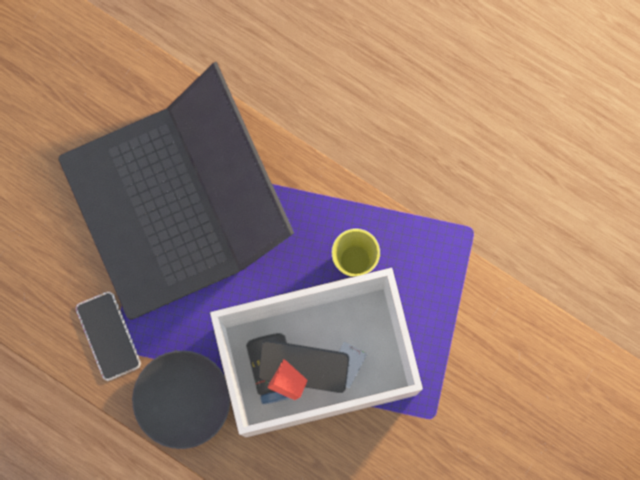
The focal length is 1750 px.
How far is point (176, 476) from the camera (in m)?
3.683
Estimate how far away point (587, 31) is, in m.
3.805
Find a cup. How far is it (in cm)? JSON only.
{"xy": [355, 252], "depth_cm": 304.2}
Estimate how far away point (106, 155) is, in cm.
306.0
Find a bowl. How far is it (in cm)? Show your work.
Pixel: (181, 399)
Edges: (181, 351), (181, 448)
Size in pixels = 448 - 351 = 97 px
Real size ≈ 16.5 cm
Distance = focal length × real size / size in pixels = 1750 × 16.5 / 97 = 297.7 cm
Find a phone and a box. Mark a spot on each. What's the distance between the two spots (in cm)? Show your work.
Phone: at (307, 363), depth ≈ 291.5 cm
Box: at (288, 381), depth ≈ 291.4 cm
Difference in the image plane ≈ 4.3 cm
Depth difference = 291.5 - 291.4 = 0.1 cm
Straight-line distance = √(difference in the image plane² + depth difference²) = √(4.3² + 0.1²) = 4.3 cm
